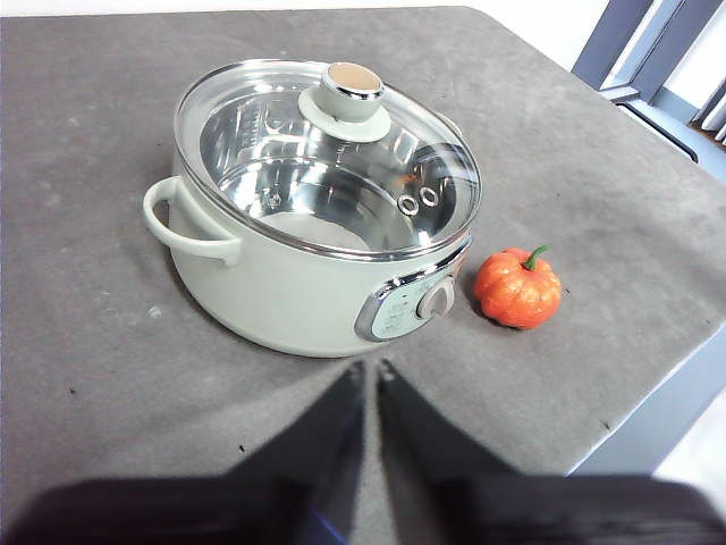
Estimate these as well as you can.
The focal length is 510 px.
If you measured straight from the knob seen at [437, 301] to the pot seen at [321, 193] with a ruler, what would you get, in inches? 7.0 inches
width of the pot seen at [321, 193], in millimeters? 216 millimeters
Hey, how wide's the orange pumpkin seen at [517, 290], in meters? 0.075 meters
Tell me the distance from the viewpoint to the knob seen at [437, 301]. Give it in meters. 0.398 meters
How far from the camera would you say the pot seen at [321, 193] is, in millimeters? 506 millimeters
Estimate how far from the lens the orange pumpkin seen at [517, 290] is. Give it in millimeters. 477 millimeters
